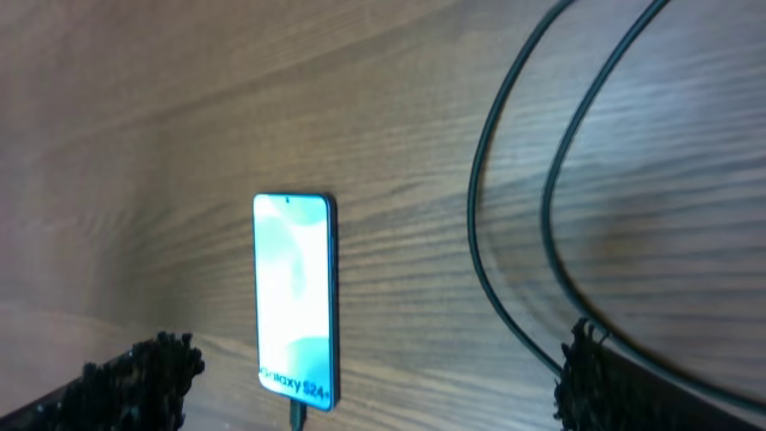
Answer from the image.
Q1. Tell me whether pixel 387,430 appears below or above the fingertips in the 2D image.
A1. below

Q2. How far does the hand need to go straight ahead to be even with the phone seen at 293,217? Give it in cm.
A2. 18.2 cm

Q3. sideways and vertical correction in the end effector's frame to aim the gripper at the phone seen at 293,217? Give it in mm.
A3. 63 mm to the left; 48 mm down

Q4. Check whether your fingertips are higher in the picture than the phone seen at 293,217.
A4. no

